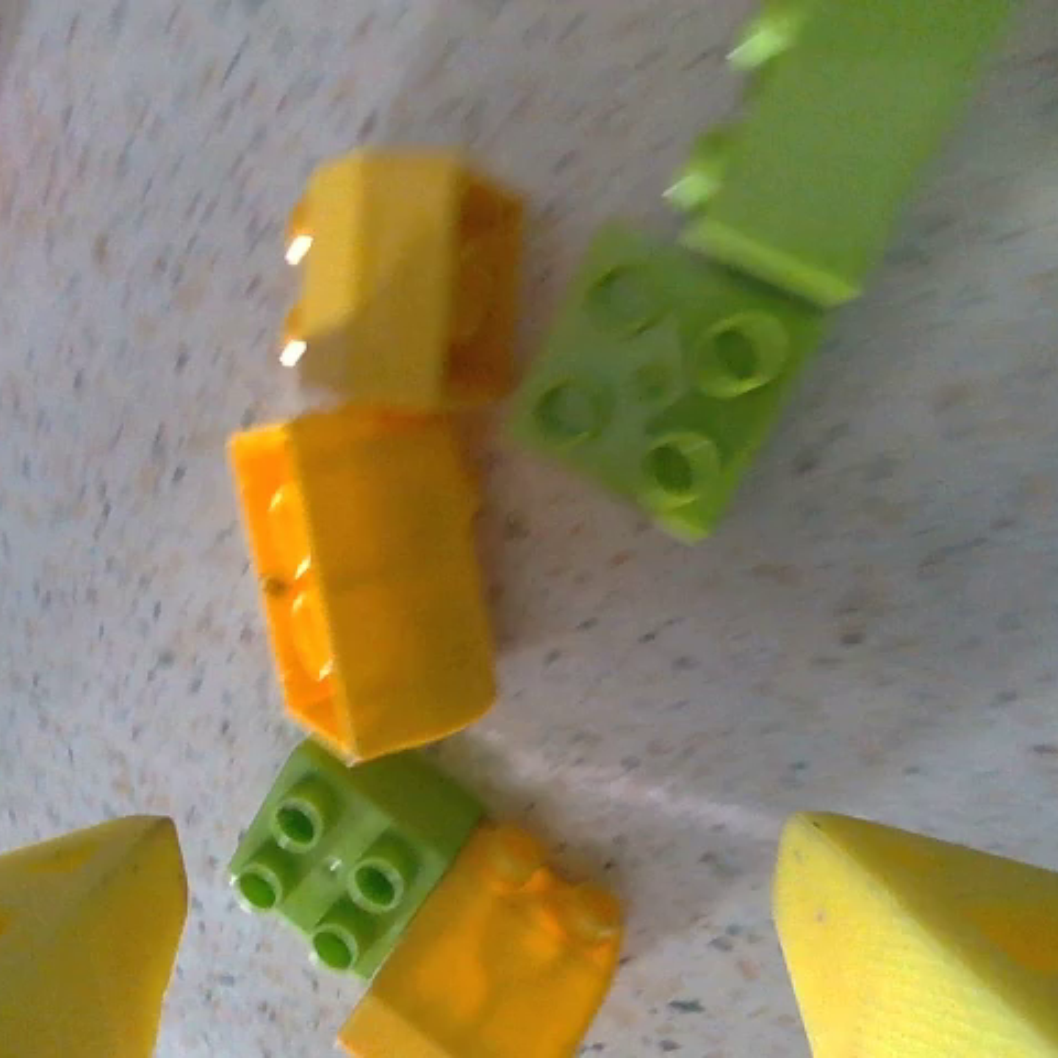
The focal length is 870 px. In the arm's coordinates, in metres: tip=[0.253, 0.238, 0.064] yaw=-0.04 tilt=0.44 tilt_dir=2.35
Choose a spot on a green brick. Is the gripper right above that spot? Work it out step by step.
Green brick: at (347, 849)
Spot straight below the gripper: (581, 693)
Offset right in the picture ≈ -0.035 m
Offset up in the picture ≈ -0.024 m
Picture right, in the arm's axes = (cos(yaw), sin(yaw)) = (cos(-0.04), sin(-0.04)) = (0.999, -0.040)
Picture up, in the arm's axes = (-sin(yaw), cos(yaw)) = (0.040, 0.999)
Move = offset right × picture right + offset up × picture up = -0.035 × (0.999, -0.040) + (-0.024) × (0.040, 0.999) = (-0.036, -0.023) m
Goal = tip + move = (0.253, 0.238) + (-0.036, -0.023) = (0.217, 0.215) m
Length of the move = √((-0.036)² + (-0.023)²) = 0.043 m
Lined up (within 0.02 m)? 0.043 ≥ 0.02, so no
